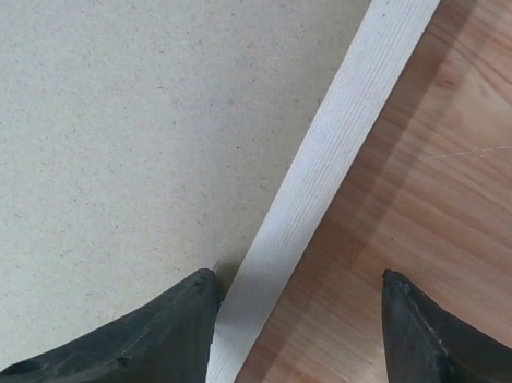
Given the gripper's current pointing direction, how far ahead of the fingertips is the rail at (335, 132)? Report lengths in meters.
0.03 meters or so.

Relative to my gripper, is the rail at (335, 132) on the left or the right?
Should be right.

